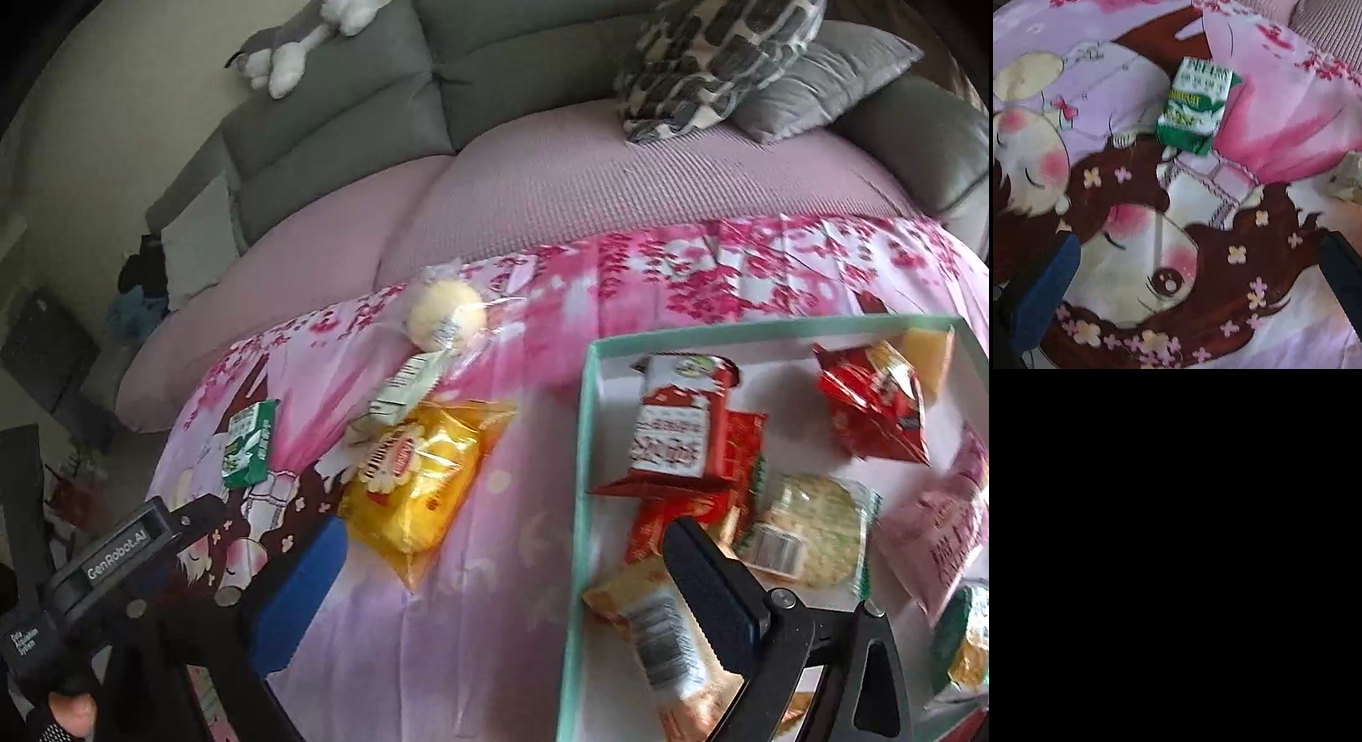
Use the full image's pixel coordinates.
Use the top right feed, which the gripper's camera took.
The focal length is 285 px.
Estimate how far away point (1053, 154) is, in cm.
18.4
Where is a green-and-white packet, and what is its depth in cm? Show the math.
Pixel: (1197, 105)
Opposite edges: (1168, 95), (1223, 117)
Size in pixels = sqrt((1223 - 1168)^2 + (117 - 95)^2) = 59 px
True size: about 4.0 cm
Distance from the camera = focal length * true size / size in pixels = 285 * 4.0 / 59 = 19.3 cm
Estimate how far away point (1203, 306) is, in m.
0.156
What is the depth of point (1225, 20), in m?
0.294
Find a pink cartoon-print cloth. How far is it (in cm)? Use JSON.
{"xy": [1245, 367], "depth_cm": 13.8}
